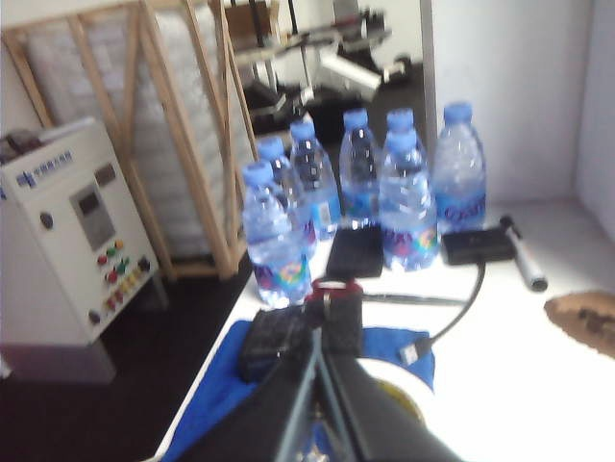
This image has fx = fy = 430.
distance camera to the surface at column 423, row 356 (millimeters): 393
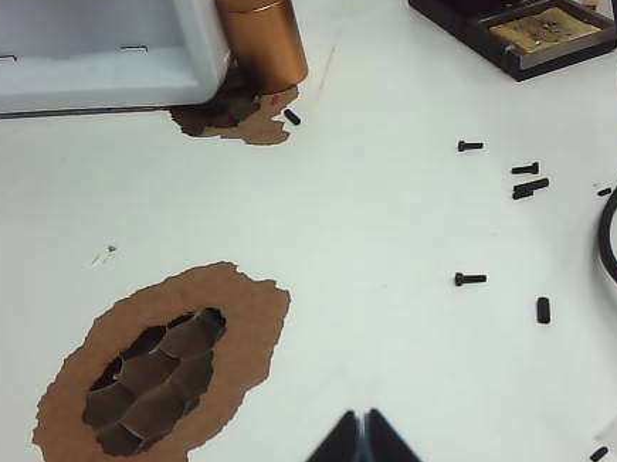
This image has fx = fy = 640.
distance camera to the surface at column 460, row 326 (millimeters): 258
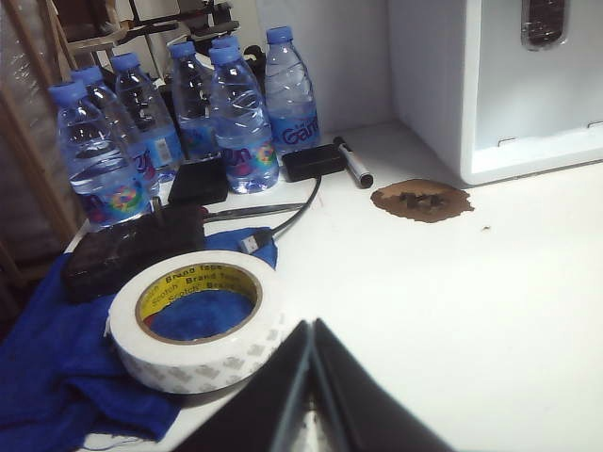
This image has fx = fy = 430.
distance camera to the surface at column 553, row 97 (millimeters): 441
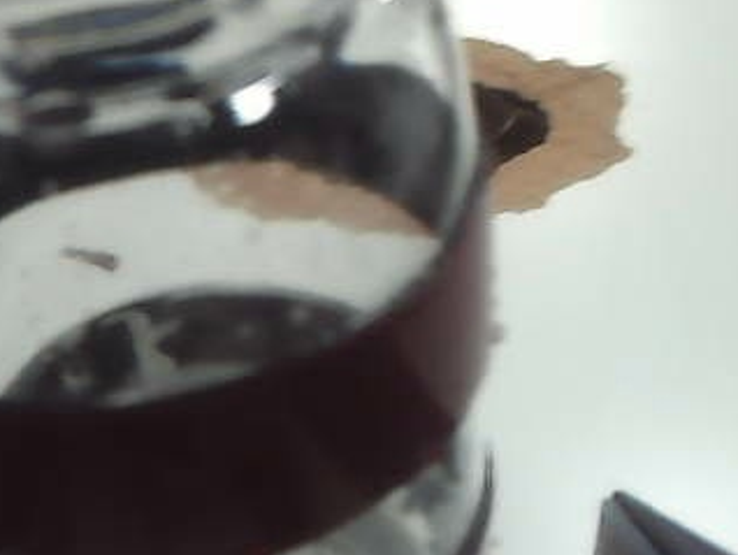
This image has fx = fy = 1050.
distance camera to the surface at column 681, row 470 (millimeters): 189
